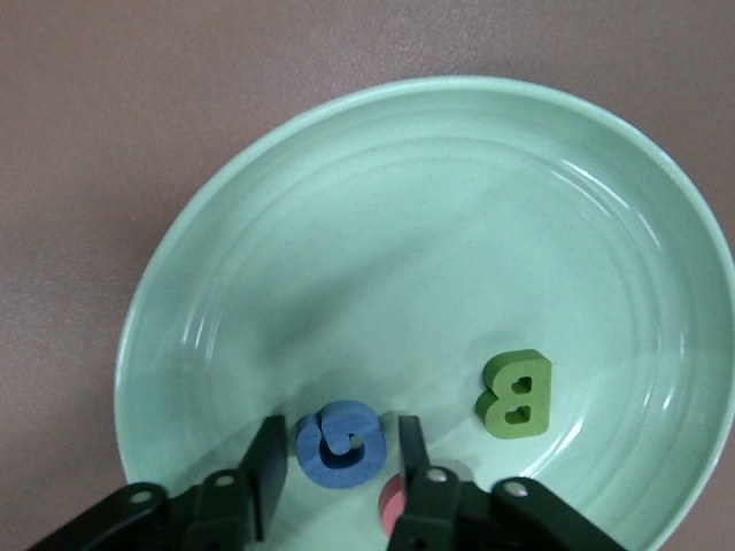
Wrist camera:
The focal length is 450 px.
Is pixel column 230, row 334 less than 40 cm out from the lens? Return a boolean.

True

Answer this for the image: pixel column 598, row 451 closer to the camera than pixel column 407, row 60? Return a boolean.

False

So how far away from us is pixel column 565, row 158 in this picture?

13.7 cm.

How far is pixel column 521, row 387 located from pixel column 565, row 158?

8.0 cm.

